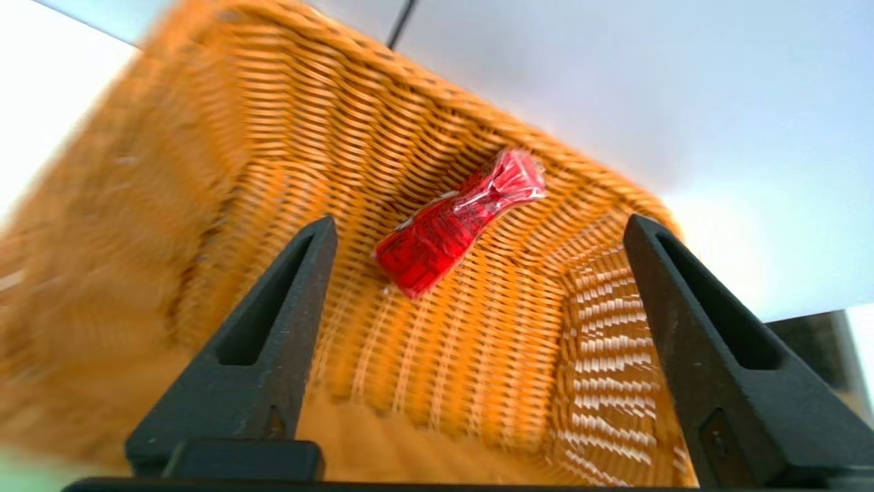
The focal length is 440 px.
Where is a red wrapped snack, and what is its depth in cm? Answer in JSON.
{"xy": [455, 225], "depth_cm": 20.9}
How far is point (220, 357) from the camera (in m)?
0.08
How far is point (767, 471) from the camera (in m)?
0.06
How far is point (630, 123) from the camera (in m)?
0.24
